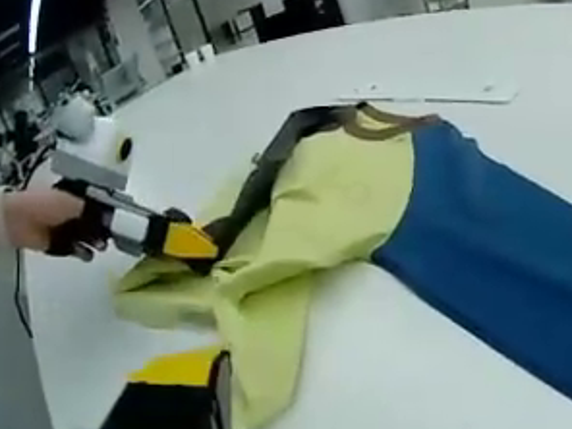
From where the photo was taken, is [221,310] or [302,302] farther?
[302,302]

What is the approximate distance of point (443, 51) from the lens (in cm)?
66.7

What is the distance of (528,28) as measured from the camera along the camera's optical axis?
2.076ft

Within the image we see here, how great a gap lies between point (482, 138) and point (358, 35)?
0.792 m

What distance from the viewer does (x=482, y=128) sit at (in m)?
0.395

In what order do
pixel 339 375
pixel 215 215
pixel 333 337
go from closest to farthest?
pixel 339 375
pixel 333 337
pixel 215 215

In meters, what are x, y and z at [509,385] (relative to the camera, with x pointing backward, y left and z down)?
(-0.177, -0.109, 0.094)

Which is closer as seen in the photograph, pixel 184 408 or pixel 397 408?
pixel 184 408

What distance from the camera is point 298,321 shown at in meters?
0.276

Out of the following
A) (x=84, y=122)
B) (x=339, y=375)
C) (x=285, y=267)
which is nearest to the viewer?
(x=339, y=375)

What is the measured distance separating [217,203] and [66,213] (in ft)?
0.620

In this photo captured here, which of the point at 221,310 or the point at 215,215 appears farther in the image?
the point at 215,215

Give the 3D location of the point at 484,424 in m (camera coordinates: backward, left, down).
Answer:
(-0.169, -0.090, 0.110)

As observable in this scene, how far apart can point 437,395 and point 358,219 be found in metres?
0.174

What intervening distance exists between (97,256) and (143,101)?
123.6 centimetres

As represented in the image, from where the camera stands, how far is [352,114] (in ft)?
1.750

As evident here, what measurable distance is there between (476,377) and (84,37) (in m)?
6.476

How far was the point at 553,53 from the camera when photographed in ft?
1.604

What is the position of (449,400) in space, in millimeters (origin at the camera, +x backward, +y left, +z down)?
(-189, -79, 102)

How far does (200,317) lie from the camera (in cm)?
33.7

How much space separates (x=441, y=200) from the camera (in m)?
0.321

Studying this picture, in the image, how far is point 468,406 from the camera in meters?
0.181

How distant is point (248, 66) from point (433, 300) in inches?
45.69
